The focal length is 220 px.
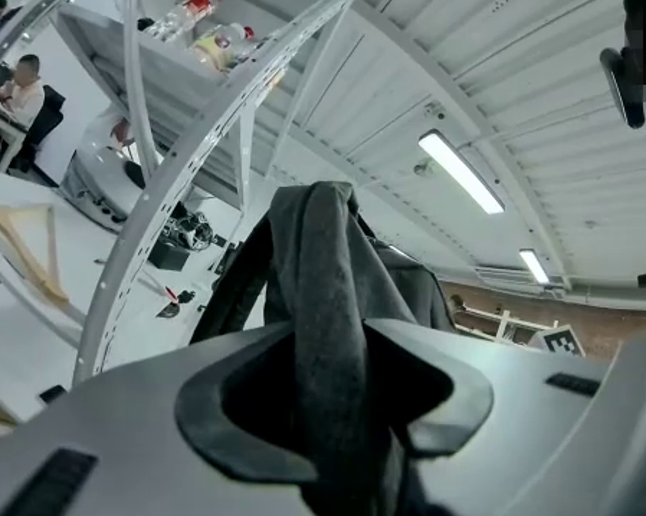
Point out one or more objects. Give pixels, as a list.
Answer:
- grey strap [325, 286]

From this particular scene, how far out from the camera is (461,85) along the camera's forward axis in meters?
1.17

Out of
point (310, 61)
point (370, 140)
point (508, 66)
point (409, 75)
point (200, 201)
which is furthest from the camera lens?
point (370, 140)

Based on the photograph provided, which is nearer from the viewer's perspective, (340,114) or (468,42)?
(468,42)

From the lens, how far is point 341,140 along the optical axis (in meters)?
2.72

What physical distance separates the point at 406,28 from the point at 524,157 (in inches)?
63.43

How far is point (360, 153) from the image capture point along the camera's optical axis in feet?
9.28

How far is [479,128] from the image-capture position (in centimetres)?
132.0

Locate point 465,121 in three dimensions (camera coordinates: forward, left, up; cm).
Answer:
(132.3, -115.6, 106.7)

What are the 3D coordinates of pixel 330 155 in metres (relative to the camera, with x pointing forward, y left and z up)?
(3.161, -0.106, 1.605)

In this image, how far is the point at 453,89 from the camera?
3.842 feet

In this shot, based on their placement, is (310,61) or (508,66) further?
(508,66)

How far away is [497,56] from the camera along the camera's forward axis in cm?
79.6

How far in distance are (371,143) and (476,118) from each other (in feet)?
4.57

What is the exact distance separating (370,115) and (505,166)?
149.9 cm

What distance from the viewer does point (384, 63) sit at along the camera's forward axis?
4.301ft

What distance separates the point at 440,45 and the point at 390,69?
49.0cm

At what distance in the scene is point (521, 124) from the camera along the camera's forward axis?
1146 millimetres
